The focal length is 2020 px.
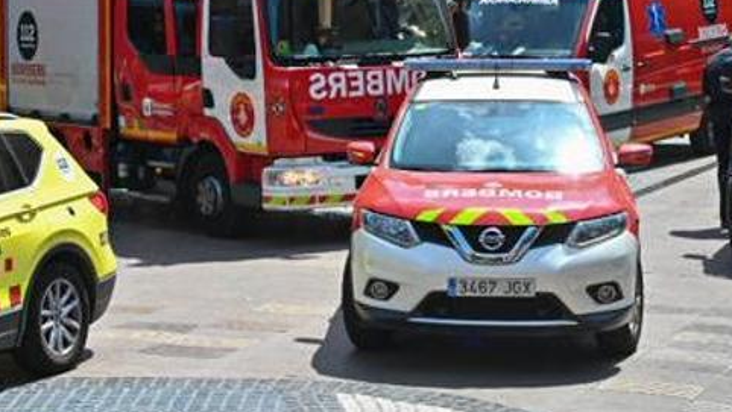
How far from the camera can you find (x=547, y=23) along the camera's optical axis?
2333 cm

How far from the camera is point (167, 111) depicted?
19456mm

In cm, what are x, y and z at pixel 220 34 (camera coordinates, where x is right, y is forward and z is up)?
(-133, 1856, 158)

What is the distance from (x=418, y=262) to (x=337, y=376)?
34.2 inches

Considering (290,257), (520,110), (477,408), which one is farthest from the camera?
(290,257)

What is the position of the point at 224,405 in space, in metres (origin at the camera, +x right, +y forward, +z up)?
(-0.82, 11.62, -1.14)

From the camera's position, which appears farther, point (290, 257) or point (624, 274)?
point (290, 257)

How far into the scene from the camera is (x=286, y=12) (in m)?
18.5

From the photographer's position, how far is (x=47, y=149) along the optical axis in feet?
41.4

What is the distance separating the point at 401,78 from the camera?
19.0 m

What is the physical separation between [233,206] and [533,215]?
271 inches

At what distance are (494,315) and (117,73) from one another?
27.9 feet

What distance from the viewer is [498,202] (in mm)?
12501

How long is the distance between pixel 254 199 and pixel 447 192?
609 centimetres

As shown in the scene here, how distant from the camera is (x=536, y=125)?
45.0 feet

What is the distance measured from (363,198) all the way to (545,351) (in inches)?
61.4

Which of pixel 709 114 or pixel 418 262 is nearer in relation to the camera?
pixel 418 262

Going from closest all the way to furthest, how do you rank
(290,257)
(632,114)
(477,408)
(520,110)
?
(477,408) < (520,110) < (290,257) < (632,114)

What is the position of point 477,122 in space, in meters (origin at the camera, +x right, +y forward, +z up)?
(0.75, 13.78, 0.57)

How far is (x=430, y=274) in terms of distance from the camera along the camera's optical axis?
12.3 metres

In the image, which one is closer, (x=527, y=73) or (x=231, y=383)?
(x=231, y=383)

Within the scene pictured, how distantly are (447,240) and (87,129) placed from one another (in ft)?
28.6

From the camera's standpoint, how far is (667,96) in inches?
974
